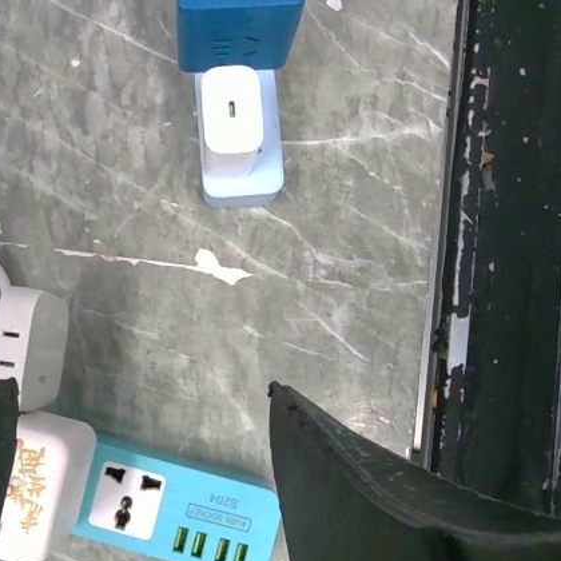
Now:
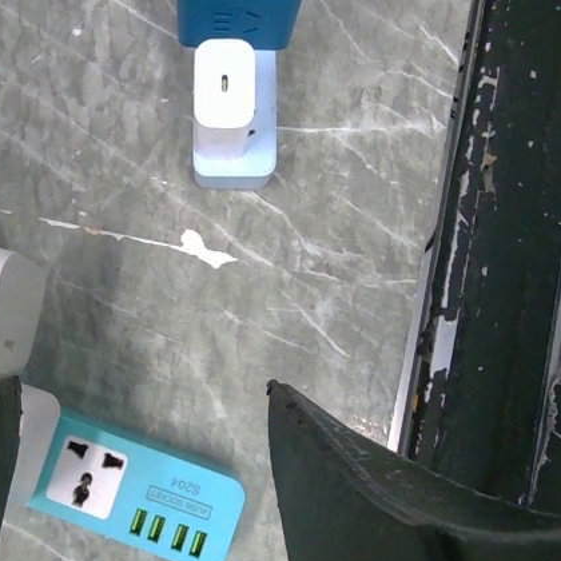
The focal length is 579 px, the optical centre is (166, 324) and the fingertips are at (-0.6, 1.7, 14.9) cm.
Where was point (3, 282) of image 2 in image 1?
[35, 321]
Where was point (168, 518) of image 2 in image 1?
[210, 534]
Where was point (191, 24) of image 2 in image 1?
[192, 51]
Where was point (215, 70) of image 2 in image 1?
[222, 97]
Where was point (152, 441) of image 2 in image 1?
[185, 459]
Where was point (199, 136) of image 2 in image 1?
[208, 159]
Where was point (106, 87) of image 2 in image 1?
[108, 115]
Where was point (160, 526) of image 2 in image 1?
[203, 542]
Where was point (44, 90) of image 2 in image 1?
[48, 122]
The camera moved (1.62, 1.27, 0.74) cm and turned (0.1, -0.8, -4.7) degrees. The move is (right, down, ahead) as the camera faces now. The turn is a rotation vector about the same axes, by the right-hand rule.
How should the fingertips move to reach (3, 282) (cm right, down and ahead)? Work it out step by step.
Match in image 1: (35, 321)
Lens distortion: small
With the camera's turn undone = (35, 321) rotated by (-0.1, 0.8, 4.7) degrees = (44, 312)
Disparity in x = 44 - 3 = 41 px
Pixels from centre = 44 - 166 = -122 px
Depth = (focal length × move right - pixels from centre × move ahead) / disparity = (579 × 1.62 - (-122) × 0.74) / 41 = (937.98 - (-90.28)) / 41 = 1028.26 / 41 = 25.1 cm
Right of the camera = (x - centre x) × depth / focal length = (3 - 166) × 25.1 / 579 = -7.1 cm
Down from the camera = (y - centre y) × depth / focal length = (282 - 324) × 25.1 / 579 = -1.8 cm
From the fingertips = (right, down, depth) - fingertips = (-7.1, -1.8, 25.1) - (-0.6, 1.7, 14.9) = (-6.5, -3.5, 10.2) cm
Would closing now pinch that exact spot? no
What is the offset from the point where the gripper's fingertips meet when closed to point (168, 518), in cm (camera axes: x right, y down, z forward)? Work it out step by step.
Match in image 1: (210, 534)
Lens distortion: small
With the camera's turn undone = (210, 534) rotated by (-0.1, 0.8, 4.7) degrees = (201, 539)
Disparity in x = 201 - 168 = 33 px
Pixels from centre = 201 - 166 = 35 px
Depth = (focal length × move right - pixels from centre × move ahead) / disparity = (579 × 1.62 - 35 × 0.74) / 33 = (937.98 - 25.9) / 33 = 912.08 / 33 = 27.6 cm
Right of the camera = (x - centre x) × depth / focal length = (168 - 166) × 27.6 / 579 = 0.1 cm
Down from the camera = (y - centre y) × depth / focal length = (518 - 324) × 27.6 / 579 = 9.2 cm
From the fingertips = (right, down, depth) - fingertips = (0.1, 9.2, 27.6) - (-0.6, 1.7, 14.9) = (0.7, 7.5, 12.7) cm
Would closing now pinch that exact spot? no
